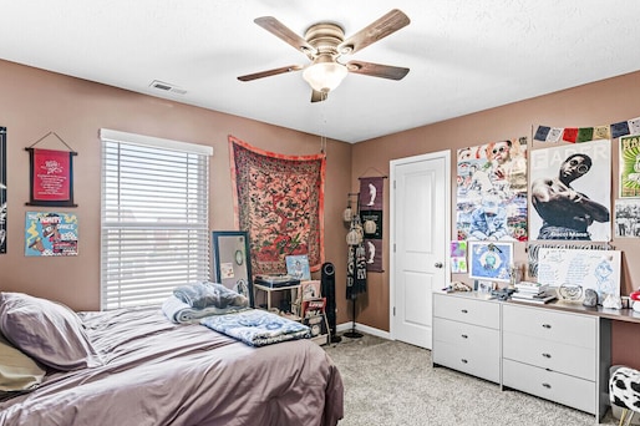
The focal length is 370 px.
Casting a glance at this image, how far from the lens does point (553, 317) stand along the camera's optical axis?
2879 mm

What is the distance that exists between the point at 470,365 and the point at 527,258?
3.63ft

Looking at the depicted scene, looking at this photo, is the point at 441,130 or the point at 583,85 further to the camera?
the point at 441,130

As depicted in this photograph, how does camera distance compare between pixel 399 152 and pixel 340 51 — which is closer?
pixel 340 51

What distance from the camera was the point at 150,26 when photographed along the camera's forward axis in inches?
87.0

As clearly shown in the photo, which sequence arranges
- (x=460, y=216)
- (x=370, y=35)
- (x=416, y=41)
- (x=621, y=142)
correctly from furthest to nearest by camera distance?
1. (x=460, y=216)
2. (x=621, y=142)
3. (x=416, y=41)
4. (x=370, y=35)

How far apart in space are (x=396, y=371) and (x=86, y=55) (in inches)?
143

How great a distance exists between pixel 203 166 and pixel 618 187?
354cm

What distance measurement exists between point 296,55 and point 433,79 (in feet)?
3.76

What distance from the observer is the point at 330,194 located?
479cm

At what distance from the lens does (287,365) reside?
6.45ft

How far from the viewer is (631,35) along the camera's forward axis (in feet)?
7.99

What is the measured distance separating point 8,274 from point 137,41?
74.1 inches

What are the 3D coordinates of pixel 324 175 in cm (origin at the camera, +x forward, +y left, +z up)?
(468, -4, 47)

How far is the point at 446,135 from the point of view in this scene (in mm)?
4110

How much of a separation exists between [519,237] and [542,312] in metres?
0.79

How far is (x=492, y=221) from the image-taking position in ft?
12.1

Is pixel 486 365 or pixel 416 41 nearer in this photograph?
pixel 416 41

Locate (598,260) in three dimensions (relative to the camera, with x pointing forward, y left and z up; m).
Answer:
(3.05, -2.21, -0.39)

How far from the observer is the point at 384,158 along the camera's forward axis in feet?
15.5

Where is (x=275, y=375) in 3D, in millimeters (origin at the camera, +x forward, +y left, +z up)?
(1902, 239, -873)

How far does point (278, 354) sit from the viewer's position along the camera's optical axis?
199 cm

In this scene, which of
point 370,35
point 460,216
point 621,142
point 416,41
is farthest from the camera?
point 460,216
